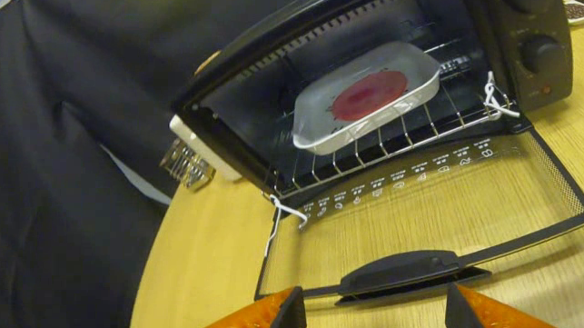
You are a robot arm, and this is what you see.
- how far away is the point at 355,149 from the camera in this shot
I need it in cm.
- 26.8 cm
- how far away is the black toaster oven at 517,25 from the camera in this shot
I need it in cm.
- 14.6 cm
- how far away is the point at 337,155 from the camera in this shot
I need it in cm.
- 27.9 cm
- how far away is the point at 547,109 from the camera in this shot
I need it in cm.
- 20.1 cm
- how far away is the point at 506,235 from the camera in this shot
I need it in cm.
- 16.5 cm
- how far away is the white tray at 321,116 from the camera in this shot
I need it in cm.
- 30.0 cm
- Which sits further from the lens, the point at 361,105 or the point at 577,161?
- the point at 361,105
